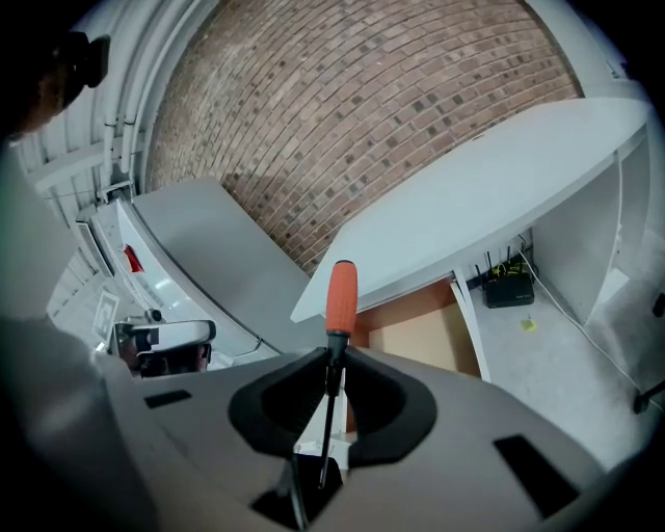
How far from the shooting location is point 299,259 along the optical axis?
101.1 centimetres

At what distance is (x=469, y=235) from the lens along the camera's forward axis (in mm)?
159

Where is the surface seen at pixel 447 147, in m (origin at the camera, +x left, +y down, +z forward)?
(-0.483, -0.527, 0.488)

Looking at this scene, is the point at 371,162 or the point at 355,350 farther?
the point at 371,162

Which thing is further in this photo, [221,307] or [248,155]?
[248,155]

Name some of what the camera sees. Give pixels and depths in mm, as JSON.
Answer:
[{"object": "screwdriver", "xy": [341, 297], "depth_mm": 119}]

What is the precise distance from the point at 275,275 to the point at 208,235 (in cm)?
38.1

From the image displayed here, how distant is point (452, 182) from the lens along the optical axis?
297 millimetres

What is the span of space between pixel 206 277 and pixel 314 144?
0.738 m

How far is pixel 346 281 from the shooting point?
12.3 cm

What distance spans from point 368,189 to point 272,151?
52.2cm

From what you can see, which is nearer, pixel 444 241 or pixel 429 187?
pixel 444 241

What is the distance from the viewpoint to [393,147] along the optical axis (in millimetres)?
552

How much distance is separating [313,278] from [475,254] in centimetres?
39.4

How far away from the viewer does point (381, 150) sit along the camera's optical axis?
571mm

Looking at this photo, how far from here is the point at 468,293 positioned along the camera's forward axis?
0.837 feet

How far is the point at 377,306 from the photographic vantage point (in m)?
0.352

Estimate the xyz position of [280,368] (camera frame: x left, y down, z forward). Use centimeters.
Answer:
(2.9, 5.3, 7.3)
